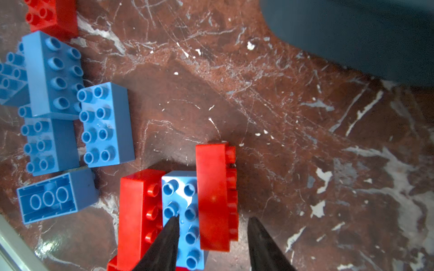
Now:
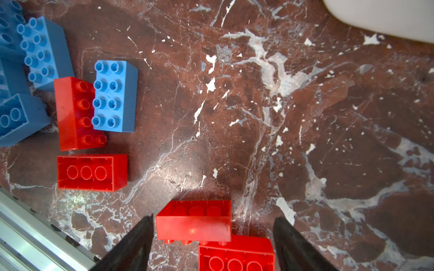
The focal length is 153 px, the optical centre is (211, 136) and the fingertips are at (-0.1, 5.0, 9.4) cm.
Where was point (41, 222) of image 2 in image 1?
out of view
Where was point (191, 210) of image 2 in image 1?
out of view
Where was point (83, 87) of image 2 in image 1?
[155, 192]
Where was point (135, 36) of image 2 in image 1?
[220, 119]
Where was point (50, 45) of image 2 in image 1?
[114, 121]
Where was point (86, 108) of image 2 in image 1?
[153, 218]
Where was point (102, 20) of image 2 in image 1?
[178, 90]
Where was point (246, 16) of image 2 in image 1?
[387, 130]
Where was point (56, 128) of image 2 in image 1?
[103, 205]
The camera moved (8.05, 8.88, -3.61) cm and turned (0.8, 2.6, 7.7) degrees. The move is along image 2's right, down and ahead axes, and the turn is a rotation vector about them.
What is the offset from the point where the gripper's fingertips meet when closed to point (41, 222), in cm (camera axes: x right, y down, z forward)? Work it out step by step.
Same point in image 1: out of view, so can't triangulate
Depth by eye ≈ 19.3 cm
Right of the camera ≈ -21.5 cm
Down from the camera ≈ 10.2 cm
Offset = (right, down, depth) − fingertips = (-21.5, 10.2, 19.3) − (-0.1, 5.0, 9.4) = (-21.4, 5.2, 9.9) cm
Between the fingers? no
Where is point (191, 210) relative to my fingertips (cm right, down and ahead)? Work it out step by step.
Same point in image 1: out of view, so can't triangulate
Depth by eye ≈ 13.9 cm
Right of the camera ≈ -1.8 cm
Down from the camera ≈ 6.3 cm
Offset = (right, down, depth) − fingertips = (-1.8, 6.3, 13.9) − (-0.1, 5.0, 9.4) = (-1.7, 1.3, 4.5) cm
Between the fingers? no
